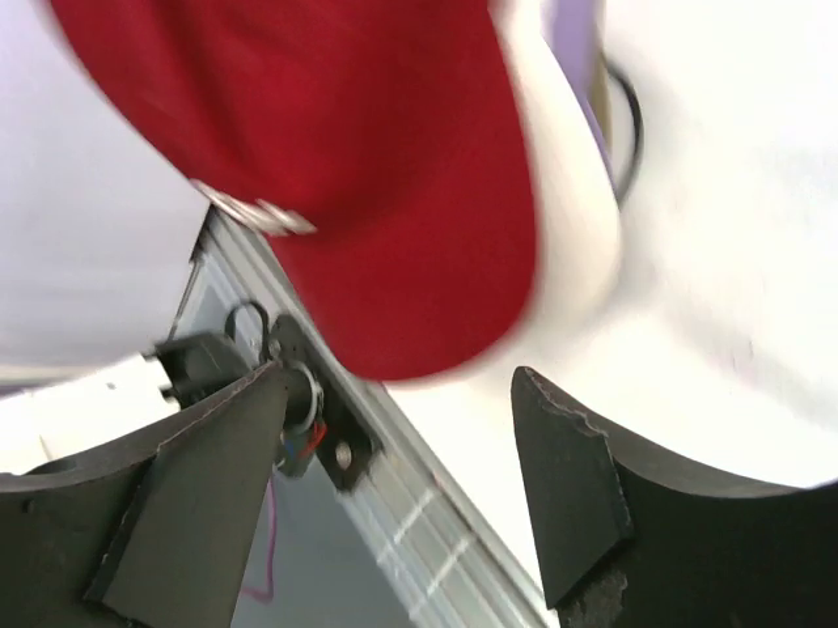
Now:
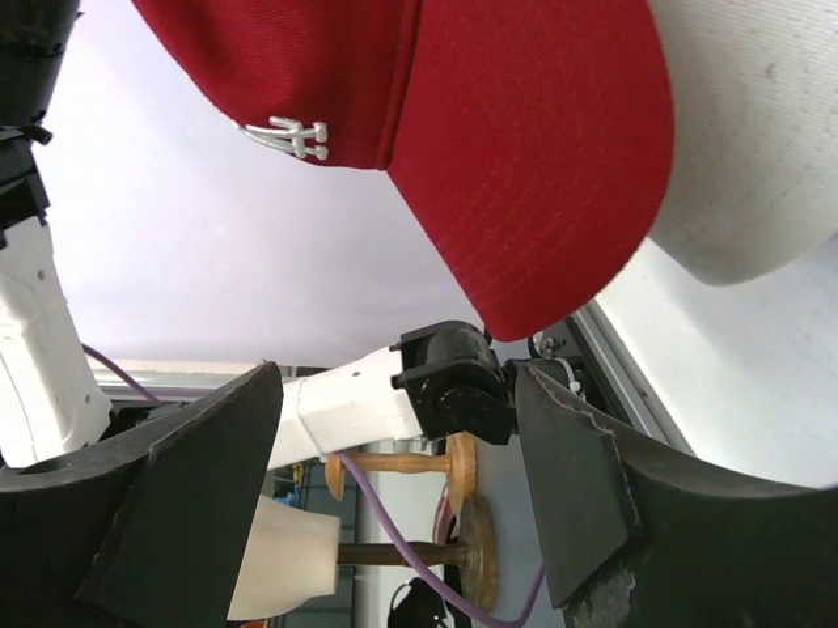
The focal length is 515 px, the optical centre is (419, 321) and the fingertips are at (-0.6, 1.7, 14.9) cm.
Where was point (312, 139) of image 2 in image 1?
[288, 229]
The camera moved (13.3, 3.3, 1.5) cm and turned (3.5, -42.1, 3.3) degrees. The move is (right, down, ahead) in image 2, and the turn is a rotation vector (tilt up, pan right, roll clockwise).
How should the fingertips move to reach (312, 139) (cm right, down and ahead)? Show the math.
Same point in image 1: (288, 229)
Lens distortion: small
With the camera's turn undone = (288, 229) rotated by (-3.5, 42.1, -3.3) degrees = (685, 252)
Shift in x = 685 - 312 = 373 px
Pixels from centre = 685 - 419 = 266 px
Depth = (focal length × move right - pixels from centre × move ahead) / shift = (515 × 13.3 - 266 × 1.5) / 373 = (6849.5 - 399) / 373 = 6450.5 / 373 = 17.3 cm
Right of the camera = (x - centre x) × depth / focal length = (312 - 419) × 17.3 / 515 = -3.6 cm
Down from the camera = (y - centre y) × depth / focal length = (139 - 321) × 17.3 / 515 = -6.1 cm
From the fingertips = (right, down, depth) - fingertips = (-3.6, -6.1, 17.3) - (-0.6, 1.7, 14.9) = (-3.0, -7.8, 2.4) cm
Between the fingers? no
